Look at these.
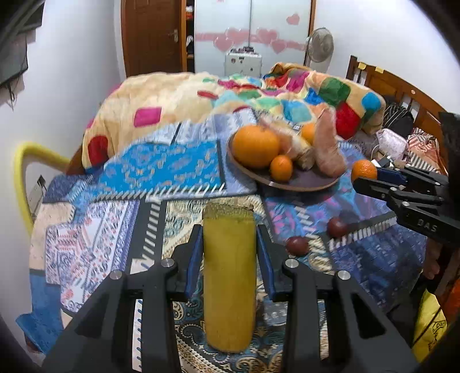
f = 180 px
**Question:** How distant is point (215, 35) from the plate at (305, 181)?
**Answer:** ~203.4 cm

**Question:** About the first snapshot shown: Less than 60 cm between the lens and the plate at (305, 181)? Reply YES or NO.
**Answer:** YES

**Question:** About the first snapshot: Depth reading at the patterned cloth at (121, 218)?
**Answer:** ~19.4 cm

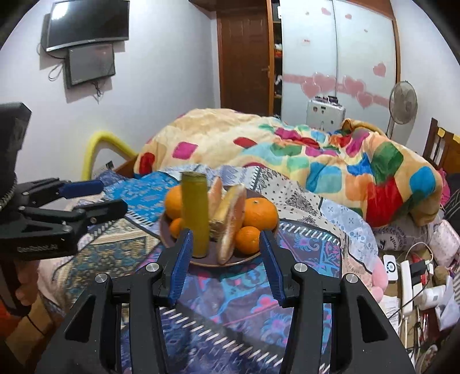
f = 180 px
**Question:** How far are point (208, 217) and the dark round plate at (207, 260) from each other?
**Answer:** ~5.9 cm

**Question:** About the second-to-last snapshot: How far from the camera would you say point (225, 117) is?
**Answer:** ~45.7 cm

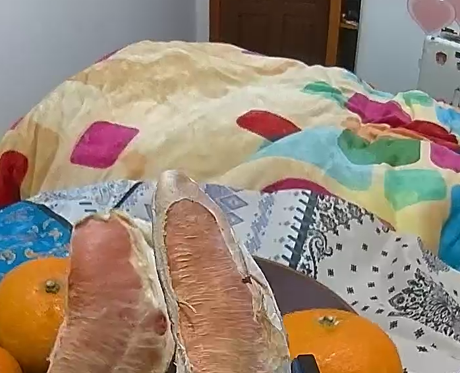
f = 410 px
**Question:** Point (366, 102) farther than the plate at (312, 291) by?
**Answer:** ~62.0 cm

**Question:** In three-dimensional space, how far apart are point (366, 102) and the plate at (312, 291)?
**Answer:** ~71.2 cm

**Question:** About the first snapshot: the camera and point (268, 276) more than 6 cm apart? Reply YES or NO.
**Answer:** YES

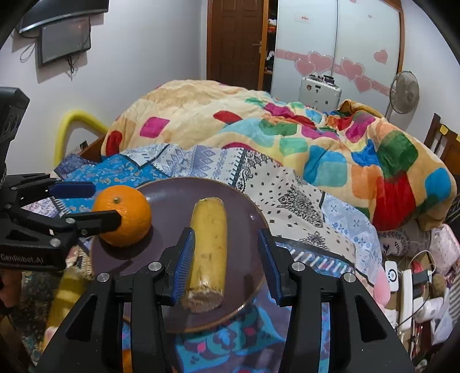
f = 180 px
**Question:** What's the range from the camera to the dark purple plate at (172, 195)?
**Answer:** ~23.3 cm

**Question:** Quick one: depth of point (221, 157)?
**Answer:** ~36.9 cm

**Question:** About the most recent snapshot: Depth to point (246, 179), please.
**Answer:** ~32.5 cm

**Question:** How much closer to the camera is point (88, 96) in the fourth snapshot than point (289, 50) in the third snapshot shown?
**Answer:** 165.8 cm

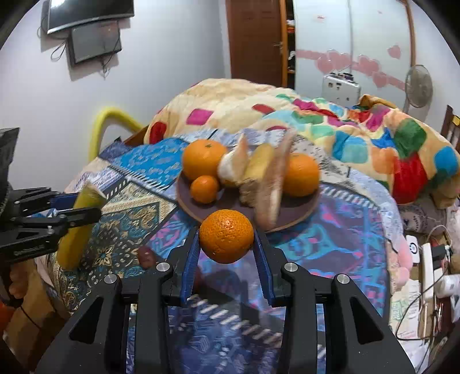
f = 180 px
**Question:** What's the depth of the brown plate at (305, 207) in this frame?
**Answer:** ~19.2 cm

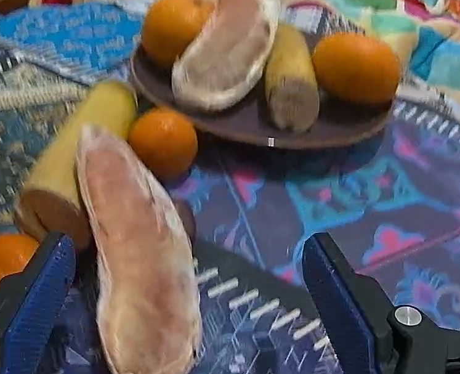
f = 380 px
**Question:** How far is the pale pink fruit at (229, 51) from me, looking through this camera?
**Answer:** ~23.1 cm

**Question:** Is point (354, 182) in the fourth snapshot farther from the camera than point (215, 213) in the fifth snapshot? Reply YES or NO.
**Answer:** YES

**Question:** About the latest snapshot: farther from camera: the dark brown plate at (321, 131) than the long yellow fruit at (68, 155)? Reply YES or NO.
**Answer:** YES

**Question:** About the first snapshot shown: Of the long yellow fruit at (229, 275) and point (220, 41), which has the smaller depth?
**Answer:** the long yellow fruit at (229, 275)

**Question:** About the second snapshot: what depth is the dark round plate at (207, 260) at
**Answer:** ~22.3 cm

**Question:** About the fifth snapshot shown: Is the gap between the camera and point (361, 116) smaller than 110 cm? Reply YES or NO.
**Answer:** YES

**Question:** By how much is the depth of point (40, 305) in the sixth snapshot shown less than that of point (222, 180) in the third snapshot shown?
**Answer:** 35.0 cm

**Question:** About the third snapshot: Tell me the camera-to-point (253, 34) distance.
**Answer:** ~259.0 cm

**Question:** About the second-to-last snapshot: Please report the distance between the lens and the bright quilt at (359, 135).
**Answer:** ~44.6 cm

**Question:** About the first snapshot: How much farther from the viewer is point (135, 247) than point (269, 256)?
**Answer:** ~8.4 cm

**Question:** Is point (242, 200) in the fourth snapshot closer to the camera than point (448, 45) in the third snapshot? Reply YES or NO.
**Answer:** YES

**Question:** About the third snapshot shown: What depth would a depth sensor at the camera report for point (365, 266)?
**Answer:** ~34.0 cm

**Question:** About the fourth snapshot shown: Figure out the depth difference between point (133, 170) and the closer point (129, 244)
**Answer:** ~21.0 cm

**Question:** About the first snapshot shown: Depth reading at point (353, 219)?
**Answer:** ~19.5 cm

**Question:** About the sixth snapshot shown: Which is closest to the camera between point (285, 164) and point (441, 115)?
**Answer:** point (285, 164)

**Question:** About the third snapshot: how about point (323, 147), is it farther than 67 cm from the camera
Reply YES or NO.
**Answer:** NO

